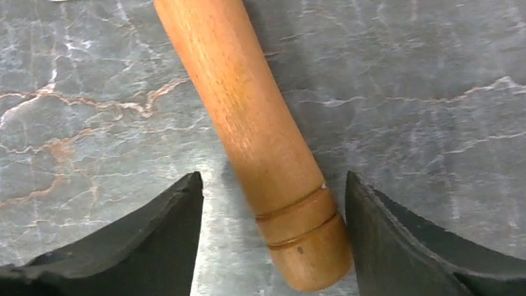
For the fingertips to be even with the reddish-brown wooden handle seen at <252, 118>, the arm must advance 1.0cm.
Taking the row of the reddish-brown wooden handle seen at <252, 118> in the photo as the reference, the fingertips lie below it.
